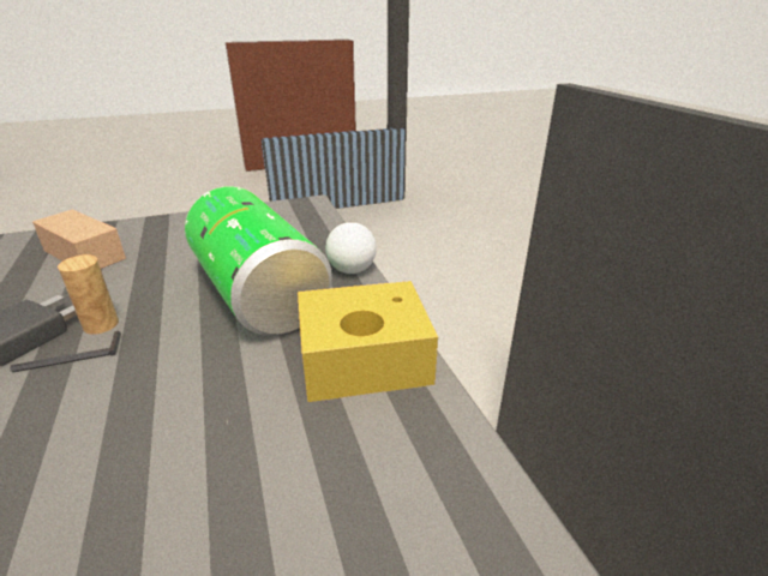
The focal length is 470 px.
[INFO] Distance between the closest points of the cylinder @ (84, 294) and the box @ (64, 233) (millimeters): 71 millimetres
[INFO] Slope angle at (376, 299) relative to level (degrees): 0°
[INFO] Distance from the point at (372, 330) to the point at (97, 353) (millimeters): 168 millimetres
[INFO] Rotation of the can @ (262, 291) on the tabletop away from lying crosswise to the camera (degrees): 57°
